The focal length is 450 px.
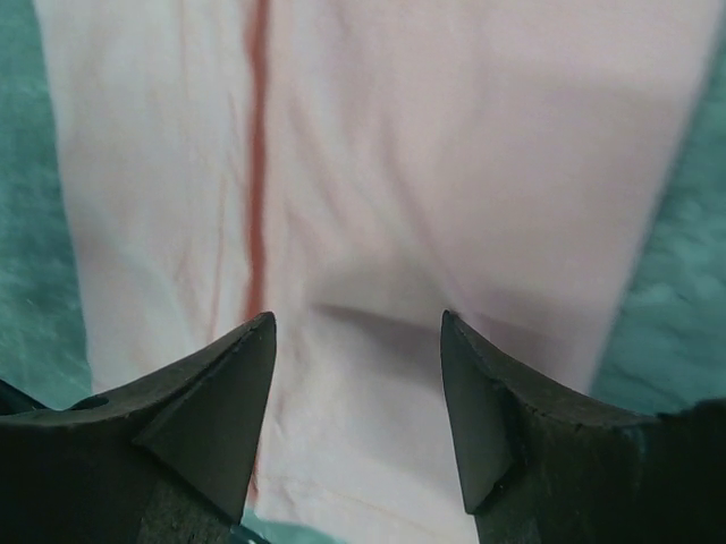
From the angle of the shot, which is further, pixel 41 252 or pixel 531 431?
pixel 41 252

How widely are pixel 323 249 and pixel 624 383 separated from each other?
0.109 m

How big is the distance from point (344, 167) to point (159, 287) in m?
0.117

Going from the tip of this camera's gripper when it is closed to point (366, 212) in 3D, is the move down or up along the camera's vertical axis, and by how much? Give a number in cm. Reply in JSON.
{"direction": "up", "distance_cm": 3.8}

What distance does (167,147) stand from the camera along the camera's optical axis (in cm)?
18.3

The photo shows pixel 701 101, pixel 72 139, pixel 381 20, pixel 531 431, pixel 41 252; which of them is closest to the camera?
pixel 531 431

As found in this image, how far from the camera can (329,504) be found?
0.208 meters

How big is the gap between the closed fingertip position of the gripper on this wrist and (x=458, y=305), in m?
0.035

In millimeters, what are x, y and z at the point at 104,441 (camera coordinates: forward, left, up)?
(56, 34, -22)

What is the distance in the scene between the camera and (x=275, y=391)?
0.200m

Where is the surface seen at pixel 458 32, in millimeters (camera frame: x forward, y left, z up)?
(125, -25, 67)

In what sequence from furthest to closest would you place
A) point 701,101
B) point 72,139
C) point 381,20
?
point 72,139, point 381,20, point 701,101

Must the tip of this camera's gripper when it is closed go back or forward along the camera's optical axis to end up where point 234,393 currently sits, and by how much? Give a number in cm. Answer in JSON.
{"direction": "back", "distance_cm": 4.4}

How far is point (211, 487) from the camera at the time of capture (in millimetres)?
91

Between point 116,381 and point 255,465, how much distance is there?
0.098 meters

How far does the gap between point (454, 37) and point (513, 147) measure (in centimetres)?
3.6

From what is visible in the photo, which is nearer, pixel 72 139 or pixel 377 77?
pixel 377 77

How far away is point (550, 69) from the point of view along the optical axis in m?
0.119

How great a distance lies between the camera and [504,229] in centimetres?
13.7

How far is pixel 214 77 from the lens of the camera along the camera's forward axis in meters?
0.163

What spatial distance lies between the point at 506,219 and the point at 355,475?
0.430ft

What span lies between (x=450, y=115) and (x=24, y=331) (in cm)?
29.5

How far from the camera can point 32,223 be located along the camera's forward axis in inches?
9.40

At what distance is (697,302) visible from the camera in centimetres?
12.2

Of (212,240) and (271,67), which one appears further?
(212,240)

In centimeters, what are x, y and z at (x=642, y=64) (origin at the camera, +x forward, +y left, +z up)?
(11.1, -6.8, 5.2)

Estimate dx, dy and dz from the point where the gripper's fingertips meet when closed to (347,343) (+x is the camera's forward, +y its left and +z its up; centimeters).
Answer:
(2.6, 0.4, -1.1)
